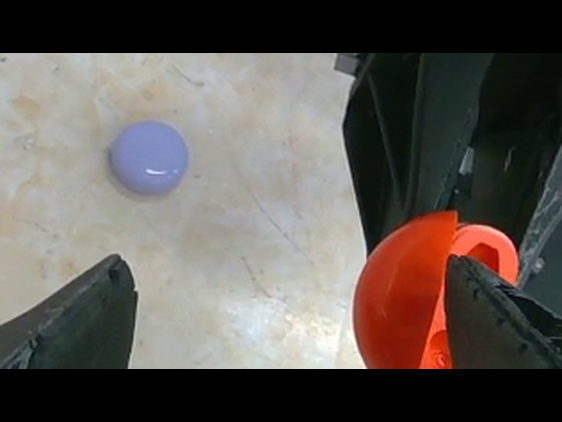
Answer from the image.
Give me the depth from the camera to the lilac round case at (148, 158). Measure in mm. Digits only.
446
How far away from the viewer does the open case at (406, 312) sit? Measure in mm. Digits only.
155
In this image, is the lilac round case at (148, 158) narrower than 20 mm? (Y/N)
N
